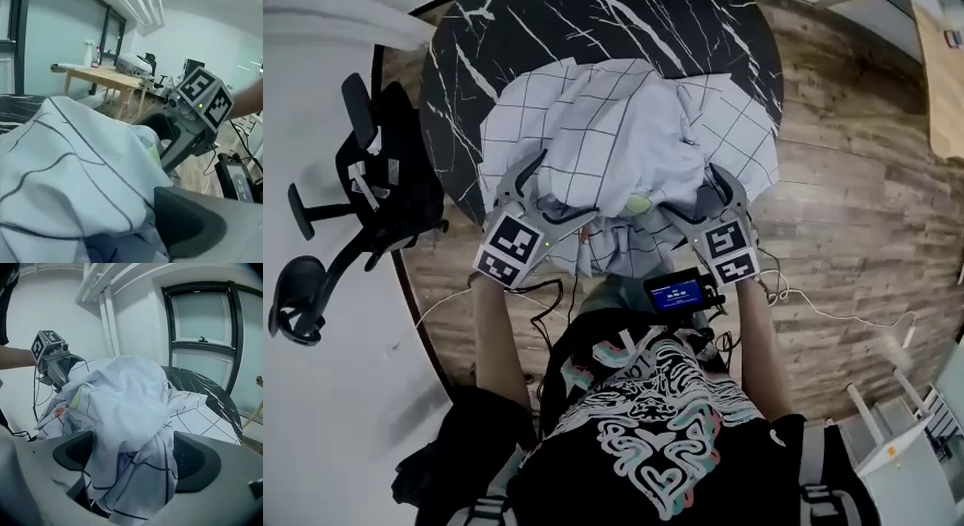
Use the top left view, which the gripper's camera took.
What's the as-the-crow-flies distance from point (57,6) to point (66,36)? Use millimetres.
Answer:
385
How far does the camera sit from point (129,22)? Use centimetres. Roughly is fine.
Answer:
272
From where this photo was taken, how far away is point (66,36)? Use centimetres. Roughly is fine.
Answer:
137
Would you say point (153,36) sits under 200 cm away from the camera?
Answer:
No
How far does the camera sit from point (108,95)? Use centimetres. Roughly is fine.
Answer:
264
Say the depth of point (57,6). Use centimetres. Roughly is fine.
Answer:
103
